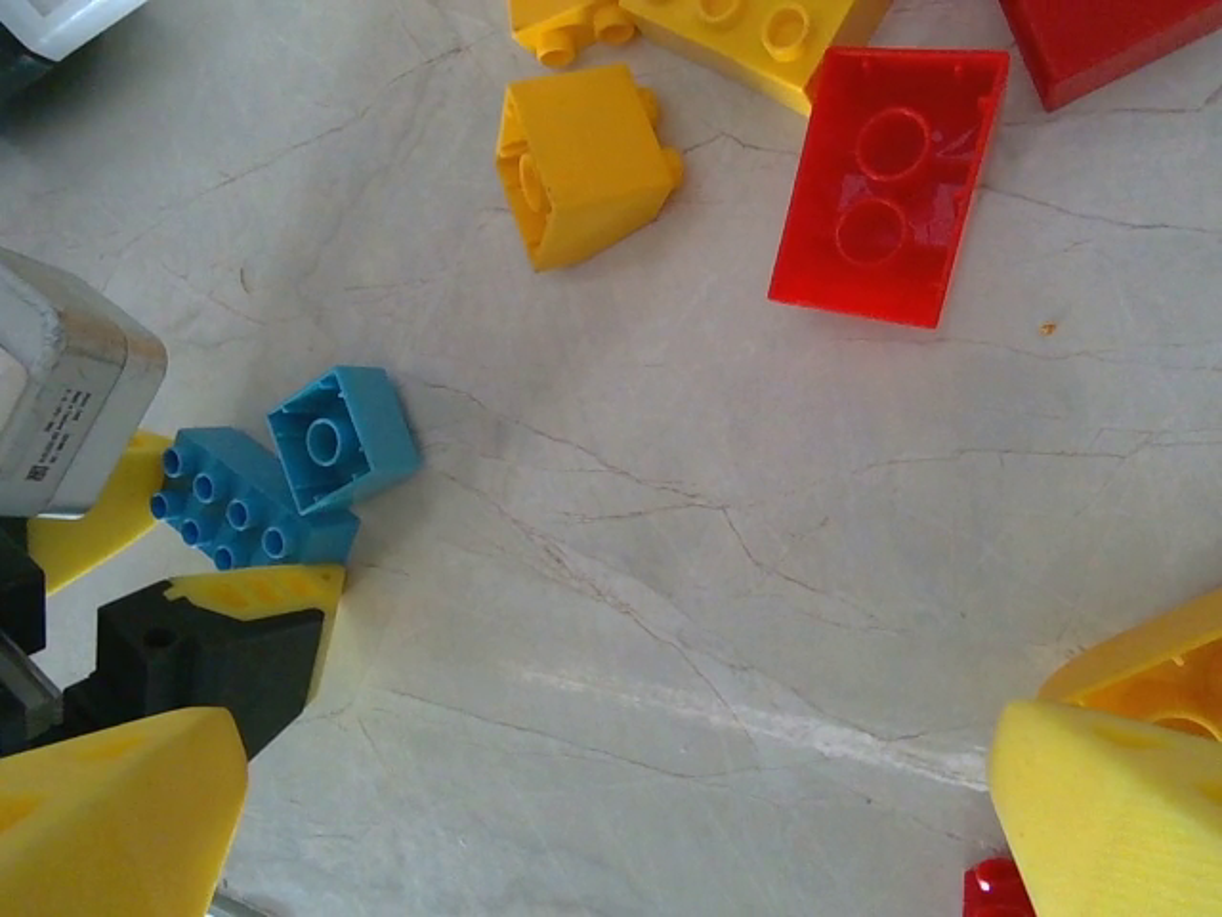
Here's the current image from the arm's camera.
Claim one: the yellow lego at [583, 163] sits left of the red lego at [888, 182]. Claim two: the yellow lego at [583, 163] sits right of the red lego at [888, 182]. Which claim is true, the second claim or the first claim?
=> The first claim
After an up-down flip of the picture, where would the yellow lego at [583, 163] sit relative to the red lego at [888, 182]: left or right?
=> Left
